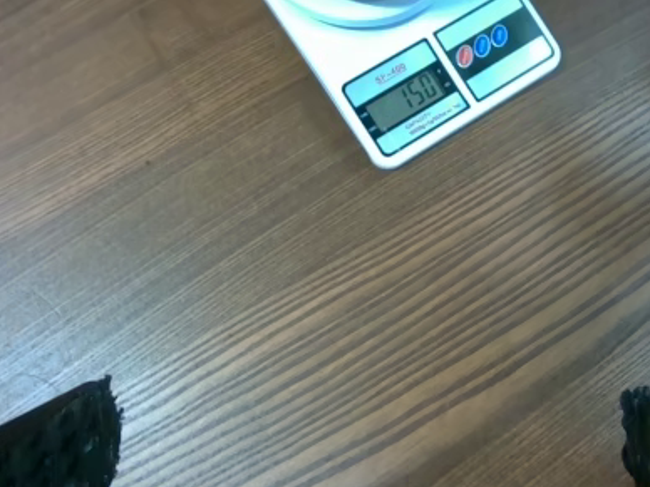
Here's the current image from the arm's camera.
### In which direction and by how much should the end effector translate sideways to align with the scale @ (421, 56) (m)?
My estimate is 0.024 m to the right.

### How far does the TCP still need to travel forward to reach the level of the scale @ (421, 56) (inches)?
Around 11.6 in to go.

